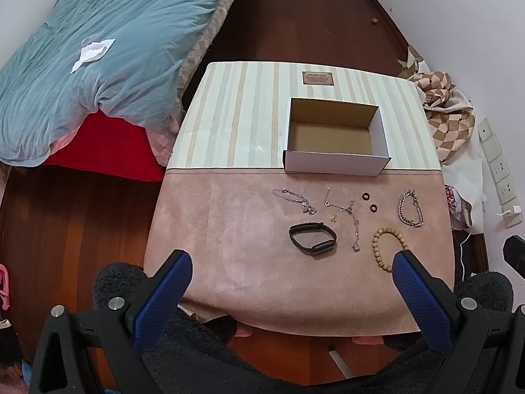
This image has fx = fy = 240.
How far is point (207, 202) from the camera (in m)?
0.414
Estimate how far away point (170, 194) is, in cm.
41.7
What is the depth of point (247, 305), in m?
0.342
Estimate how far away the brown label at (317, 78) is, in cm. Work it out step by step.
True span ~ 7.5 cm
Edges: (302, 78), (333, 79)
Span in pixels = sqrt((333 - 302)**2 + (79 - 78)**2) = 31 px
Distance = focal length * true span / span in pixels = 240 * 7.5 / 31 = 58.1 cm
